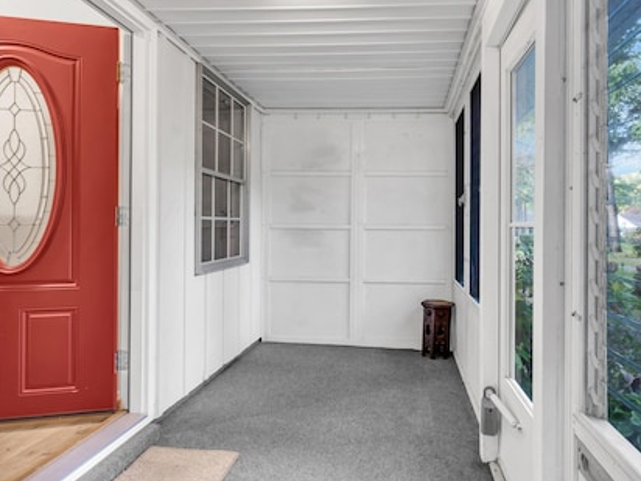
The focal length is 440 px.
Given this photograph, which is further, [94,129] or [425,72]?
[425,72]

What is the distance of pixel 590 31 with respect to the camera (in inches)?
41.3

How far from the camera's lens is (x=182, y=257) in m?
3.26

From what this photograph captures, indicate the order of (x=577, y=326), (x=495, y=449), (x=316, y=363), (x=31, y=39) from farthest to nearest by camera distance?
(x=316, y=363) > (x=31, y=39) > (x=495, y=449) > (x=577, y=326)

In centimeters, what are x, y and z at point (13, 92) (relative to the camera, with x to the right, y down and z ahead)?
(-177, -88, 285)

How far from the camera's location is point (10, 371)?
289 cm

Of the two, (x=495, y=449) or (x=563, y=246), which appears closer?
(x=563, y=246)

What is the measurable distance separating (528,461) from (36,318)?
2.80 metres

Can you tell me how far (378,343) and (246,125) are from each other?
8.65 ft

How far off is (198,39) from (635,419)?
3.26m

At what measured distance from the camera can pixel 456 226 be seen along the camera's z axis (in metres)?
4.21

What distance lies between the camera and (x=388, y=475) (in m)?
2.26

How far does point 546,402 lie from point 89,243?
2.68 m

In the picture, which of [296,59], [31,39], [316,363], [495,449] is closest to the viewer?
[495,449]

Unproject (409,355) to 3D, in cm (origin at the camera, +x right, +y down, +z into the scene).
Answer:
(92, 114, 430)

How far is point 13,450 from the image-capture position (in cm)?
254

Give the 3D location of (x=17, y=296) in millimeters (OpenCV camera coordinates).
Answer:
(-1732, 320, 2870)

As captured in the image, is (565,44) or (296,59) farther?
(296,59)

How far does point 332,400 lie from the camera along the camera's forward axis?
3258mm

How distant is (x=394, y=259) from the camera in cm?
460

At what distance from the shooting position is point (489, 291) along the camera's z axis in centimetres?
232

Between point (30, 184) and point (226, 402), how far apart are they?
6.16ft

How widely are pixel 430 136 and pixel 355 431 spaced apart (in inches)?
118
